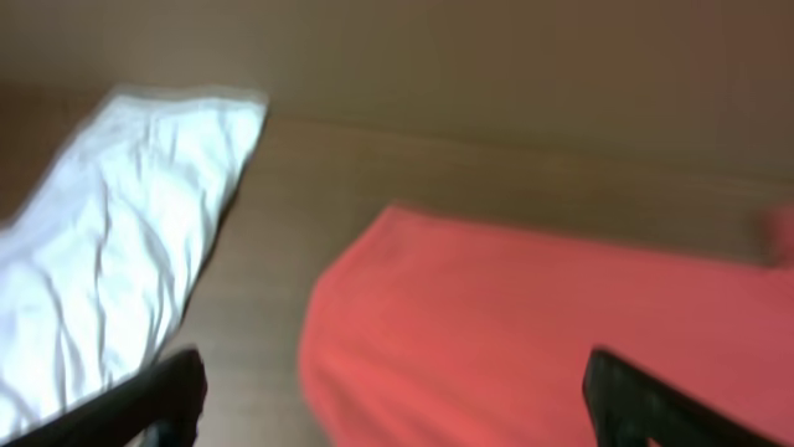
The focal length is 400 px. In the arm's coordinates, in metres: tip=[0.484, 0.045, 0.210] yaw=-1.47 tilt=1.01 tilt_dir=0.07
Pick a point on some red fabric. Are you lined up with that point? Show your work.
Red fabric: pixel (464, 309)
Where the gripper would land if lowered vertically: (375, 437)
Offset right in the picture ~ 0.070 m
Offset up in the picture ~ 0.096 m
Picture right, in the arm's axes = (cos(yaw), sin(yaw)) = (cos(-1.47), sin(-1.47)) = (0.101, -0.995)
Picture up, in the arm's axes = (-sin(yaw), cos(yaw)) = (0.995, 0.101)
Move = offset right * picture right + offset up * picture up = 0.070 * (0.101, -0.995) + 0.096 * (0.995, 0.101) = (0.103, -0.060) m
Goal = tip + move = (0.484, 0.045) + (0.103, -0.060) = (0.587, -0.015) m
Length of the move = sqrt(0.103**2 + (-0.060)**2) = 0.119 m
Lined up (within 0.02 m)? 0.119 >= 0.02, so no
